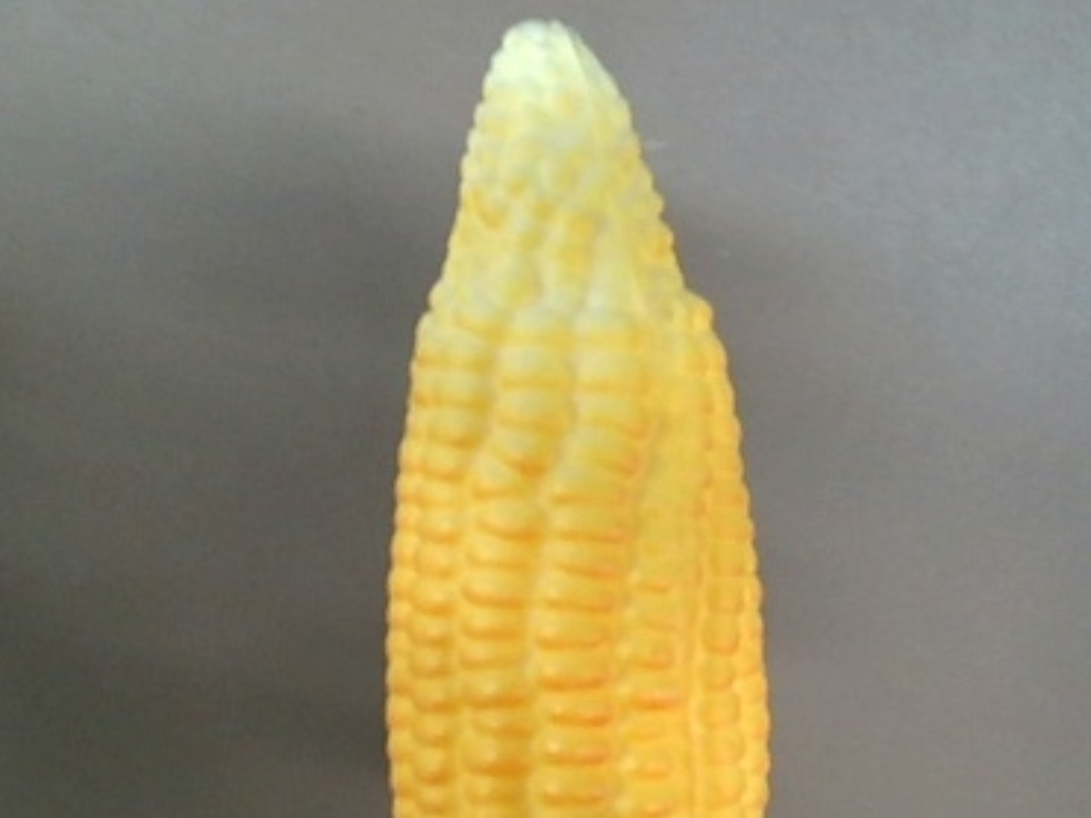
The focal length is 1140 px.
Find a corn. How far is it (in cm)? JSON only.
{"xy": [574, 589], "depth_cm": 11.6}
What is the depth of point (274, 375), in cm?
31.8
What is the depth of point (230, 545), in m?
0.332
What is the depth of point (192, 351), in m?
0.319
